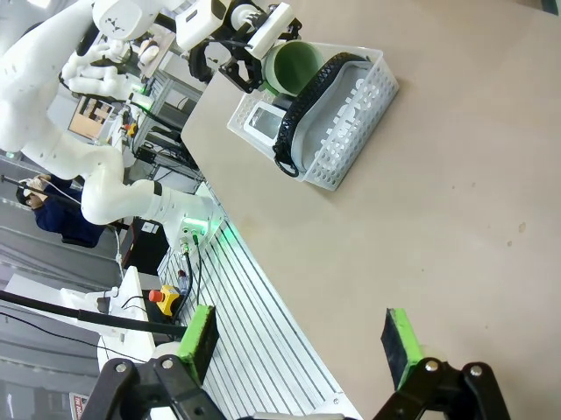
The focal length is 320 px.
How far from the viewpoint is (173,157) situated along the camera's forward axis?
2.69 metres

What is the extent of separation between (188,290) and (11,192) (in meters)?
3.49

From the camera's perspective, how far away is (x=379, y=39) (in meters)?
0.49

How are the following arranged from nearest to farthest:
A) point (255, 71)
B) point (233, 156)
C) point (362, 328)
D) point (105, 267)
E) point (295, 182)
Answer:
1. point (362, 328)
2. point (255, 71)
3. point (295, 182)
4. point (233, 156)
5. point (105, 267)

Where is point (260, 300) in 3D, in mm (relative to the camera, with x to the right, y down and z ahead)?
(-49, 199, 726)

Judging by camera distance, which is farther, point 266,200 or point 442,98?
point 266,200

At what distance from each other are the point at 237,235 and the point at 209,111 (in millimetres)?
392

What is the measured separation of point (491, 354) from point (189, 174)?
2.57 metres

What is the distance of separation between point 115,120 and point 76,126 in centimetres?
37.7

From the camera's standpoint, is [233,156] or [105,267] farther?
[105,267]

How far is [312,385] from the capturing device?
0.55m

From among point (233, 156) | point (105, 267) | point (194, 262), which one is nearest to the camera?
point (233, 156)

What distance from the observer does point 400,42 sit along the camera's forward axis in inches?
17.90

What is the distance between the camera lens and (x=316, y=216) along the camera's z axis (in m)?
0.49

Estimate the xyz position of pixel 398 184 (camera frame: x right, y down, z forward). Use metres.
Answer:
(0.154, -0.041, 0.399)

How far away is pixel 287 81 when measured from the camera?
1.603 feet

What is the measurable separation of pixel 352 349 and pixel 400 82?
392 millimetres

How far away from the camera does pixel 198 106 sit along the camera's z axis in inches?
39.68

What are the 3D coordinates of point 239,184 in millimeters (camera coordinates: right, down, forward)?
(-89, -67, 675)

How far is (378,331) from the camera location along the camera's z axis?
358 millimetres

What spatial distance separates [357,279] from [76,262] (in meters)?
3.76

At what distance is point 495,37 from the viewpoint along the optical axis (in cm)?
32.7
